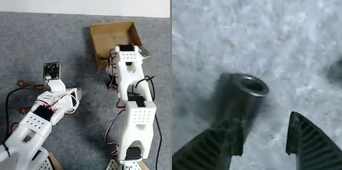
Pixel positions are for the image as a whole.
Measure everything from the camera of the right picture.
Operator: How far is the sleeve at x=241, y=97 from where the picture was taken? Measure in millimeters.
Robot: Somewhere near 118 millimeters.
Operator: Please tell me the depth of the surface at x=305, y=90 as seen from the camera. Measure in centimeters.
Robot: Roughly 13.4 centimeters.
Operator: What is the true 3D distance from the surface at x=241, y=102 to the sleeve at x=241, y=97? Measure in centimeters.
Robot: Straight line: 0.3 centimeters.
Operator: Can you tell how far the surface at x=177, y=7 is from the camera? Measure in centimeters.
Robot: The camera is 11.4 centimeters from the surface at x=177, y=7.
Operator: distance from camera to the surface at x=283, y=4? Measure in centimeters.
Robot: About 11.4 centimeters.
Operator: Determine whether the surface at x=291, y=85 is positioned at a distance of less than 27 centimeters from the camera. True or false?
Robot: true
